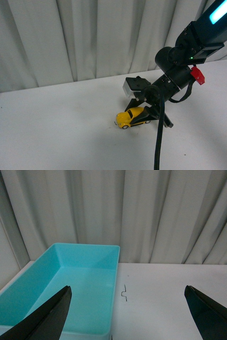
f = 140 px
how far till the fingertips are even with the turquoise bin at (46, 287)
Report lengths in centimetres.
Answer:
27.4 cm
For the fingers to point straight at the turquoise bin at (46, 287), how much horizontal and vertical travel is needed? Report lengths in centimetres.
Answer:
22.7 cm left, then 24.7 cm down
